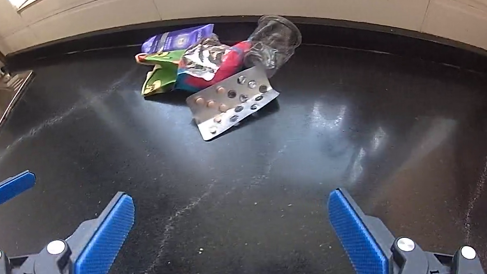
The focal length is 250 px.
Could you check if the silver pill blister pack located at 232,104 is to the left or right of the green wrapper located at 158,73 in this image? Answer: Right
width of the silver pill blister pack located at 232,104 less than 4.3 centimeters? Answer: No
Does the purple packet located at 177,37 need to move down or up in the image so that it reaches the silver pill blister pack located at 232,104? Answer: Down
